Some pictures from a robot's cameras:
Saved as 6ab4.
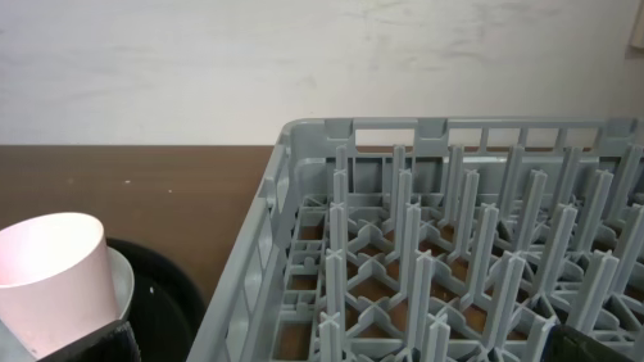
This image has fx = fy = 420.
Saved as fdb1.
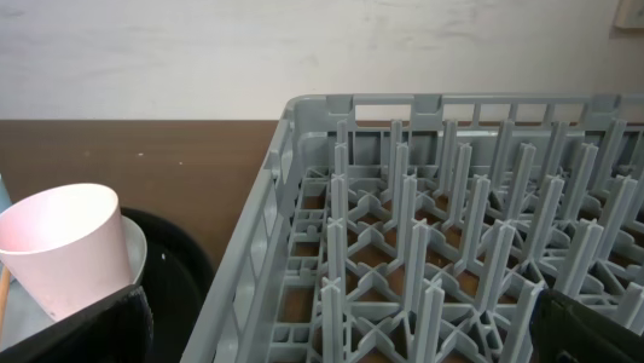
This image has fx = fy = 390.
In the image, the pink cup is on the left.
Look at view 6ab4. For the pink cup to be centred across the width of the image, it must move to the right.
